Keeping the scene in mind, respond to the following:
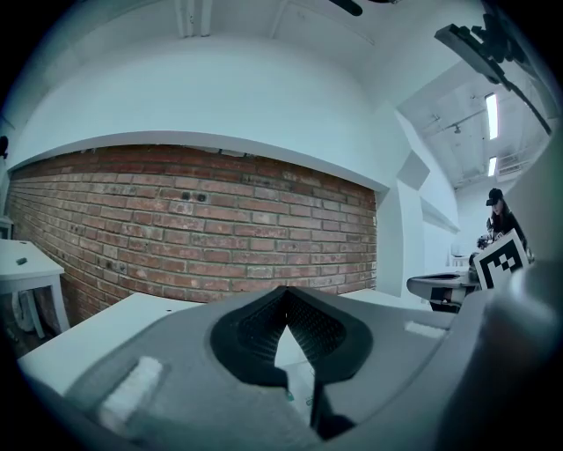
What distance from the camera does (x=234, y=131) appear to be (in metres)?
0.43

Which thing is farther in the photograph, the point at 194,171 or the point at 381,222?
the point at 381,222

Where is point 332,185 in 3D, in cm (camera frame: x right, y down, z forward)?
(28.6, -21.7, 70.7)

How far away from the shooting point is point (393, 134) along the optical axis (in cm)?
63.4

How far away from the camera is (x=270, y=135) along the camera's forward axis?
1.545 feet

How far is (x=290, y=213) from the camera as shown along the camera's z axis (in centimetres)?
60.5

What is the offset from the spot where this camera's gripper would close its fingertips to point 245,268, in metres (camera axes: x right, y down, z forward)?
(-0.156, 0.127, 0.404)

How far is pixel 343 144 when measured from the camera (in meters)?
0.59

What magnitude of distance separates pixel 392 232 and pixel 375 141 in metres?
0.62

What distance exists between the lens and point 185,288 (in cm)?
42.5

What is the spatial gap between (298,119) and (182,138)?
0.51 m

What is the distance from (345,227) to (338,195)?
7.20 inches

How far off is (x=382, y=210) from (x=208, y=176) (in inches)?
40.12

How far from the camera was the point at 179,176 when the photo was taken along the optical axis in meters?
0.47

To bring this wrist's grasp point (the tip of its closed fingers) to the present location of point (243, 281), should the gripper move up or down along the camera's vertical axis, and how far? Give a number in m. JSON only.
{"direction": "down", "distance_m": 0.180}

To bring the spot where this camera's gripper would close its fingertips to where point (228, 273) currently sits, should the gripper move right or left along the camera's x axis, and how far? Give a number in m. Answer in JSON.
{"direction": "left", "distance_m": 0.223}

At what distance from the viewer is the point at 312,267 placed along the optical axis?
0.61 meters

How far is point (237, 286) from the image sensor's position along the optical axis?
49.2cm

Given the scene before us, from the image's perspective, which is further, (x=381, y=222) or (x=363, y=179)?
(x=381, y=222)

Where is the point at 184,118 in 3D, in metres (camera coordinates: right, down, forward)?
(-0.385, -0.414, 0.367)

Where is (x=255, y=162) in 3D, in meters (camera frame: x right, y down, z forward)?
(-0.125, -0.287, 0.580)

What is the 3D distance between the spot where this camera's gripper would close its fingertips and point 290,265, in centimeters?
48.4

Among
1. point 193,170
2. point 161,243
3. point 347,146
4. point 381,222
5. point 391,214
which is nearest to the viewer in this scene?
point 161,243

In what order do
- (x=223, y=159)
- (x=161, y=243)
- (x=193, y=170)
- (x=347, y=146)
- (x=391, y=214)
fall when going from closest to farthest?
(x=161, y=243), (x=193, y=170), (x=223, y=159), (x=347, y=146), (x=391, y=214)

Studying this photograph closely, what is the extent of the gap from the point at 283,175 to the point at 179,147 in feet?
1.70

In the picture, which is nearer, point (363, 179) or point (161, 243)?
point (161, 243)

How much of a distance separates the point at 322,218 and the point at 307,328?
617 mm
